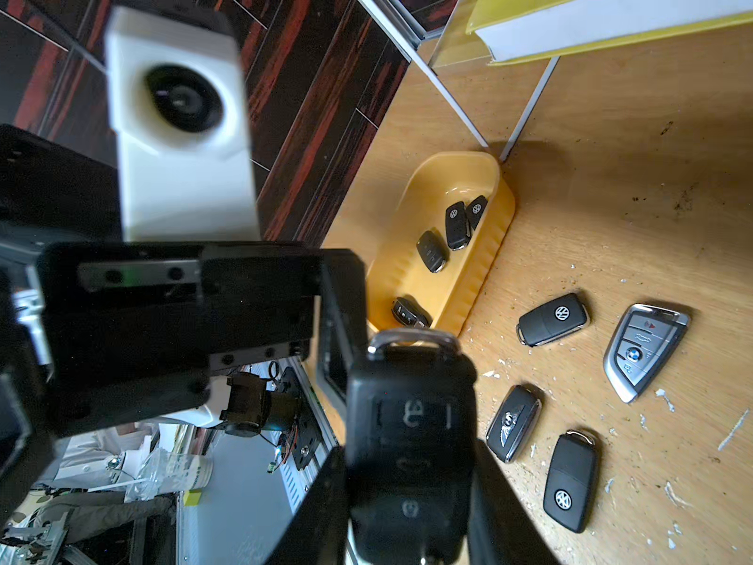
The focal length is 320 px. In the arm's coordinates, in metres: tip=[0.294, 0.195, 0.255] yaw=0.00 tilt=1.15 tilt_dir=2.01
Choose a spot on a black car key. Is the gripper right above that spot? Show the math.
Black car key: pixel (572, 467)
Where the gripper would land: (613, 467)
Offset right in the image ≈ -0.027 m
Offset up in the image ≈ -0.001 m
Image right, in the arm's axes = (cos(yaw), sin(yaw)) = (cos(0.00), sin(0.00)) = (1.000, 0.000)
Image up, in the arm's axes = (-sin(yaw), cos(yaw)) = (0.000, 1.000)
Move = offset right × image right + offset up × image up = -0.027 × (1.000, 0.000) + (-0.001) × (0.000, 1.000) = (-0.027, -0.001) m
Target = tip + move = (0.294, 0.195) + (-0.027, -0.001) = (0.267, 0.194) m
Distance to move = √((-0.027)² + (-0.001)²) = 0.027 m
Lined up (within 0.02 m)? 0.027 ≥ 0.02, so no
